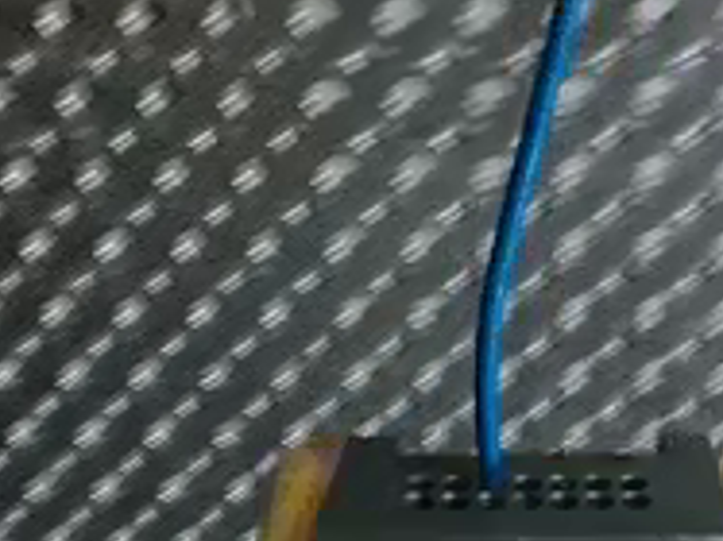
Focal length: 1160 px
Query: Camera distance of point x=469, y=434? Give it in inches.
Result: The z-distance from the camera to point x=469, y=434 is 12.8 inches.
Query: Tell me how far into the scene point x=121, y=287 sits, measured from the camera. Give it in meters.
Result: In camera coordinates, point x=121, y=287 has a depth of 0.324 meters.
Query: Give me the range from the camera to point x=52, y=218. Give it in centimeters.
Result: Relative to the camera, point x=52, y=218 sits at a depth of 31.8 centimeters.
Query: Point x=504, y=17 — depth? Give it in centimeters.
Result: In camera coordinates, point x=504, y=17 has a depth of 27.2 centimeters.
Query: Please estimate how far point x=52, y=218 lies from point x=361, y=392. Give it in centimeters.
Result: Measured in 3D, the distance from point x=52, y=218 to point x=361, y=392 is 9.2 centimeters.
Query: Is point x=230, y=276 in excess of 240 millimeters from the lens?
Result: Yes.
